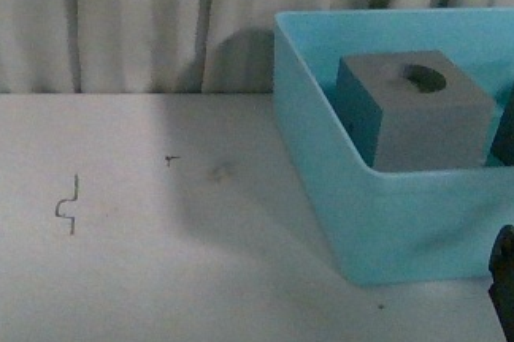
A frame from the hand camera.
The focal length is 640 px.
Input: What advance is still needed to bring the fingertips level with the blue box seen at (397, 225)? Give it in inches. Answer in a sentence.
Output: Along the tool axis, the blue box seen at (397, 225) sits beyond the tool tip by 8.8in.
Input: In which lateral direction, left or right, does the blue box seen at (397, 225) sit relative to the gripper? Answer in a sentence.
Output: The side of the gripper that the blue box seen at (397, 225) is on is the right.
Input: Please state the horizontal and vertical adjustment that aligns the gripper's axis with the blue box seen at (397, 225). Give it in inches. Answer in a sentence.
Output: To line the gripper up with the blue box seen at (397, 225) in its own frame, it should move 5.4in to the right and 7.7in down.
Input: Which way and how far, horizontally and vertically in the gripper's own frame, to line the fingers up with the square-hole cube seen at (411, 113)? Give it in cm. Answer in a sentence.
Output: To center the square-hole cube seen at (411, 113) on the tool axis, the gripper moves 17.4cm to the right and 17.1cm down.
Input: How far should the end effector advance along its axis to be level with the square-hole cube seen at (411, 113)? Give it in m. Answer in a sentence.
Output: Measured along the approach axis, the fingertips are short of the square-hole cube seen at (411, 113) by 0.319m.
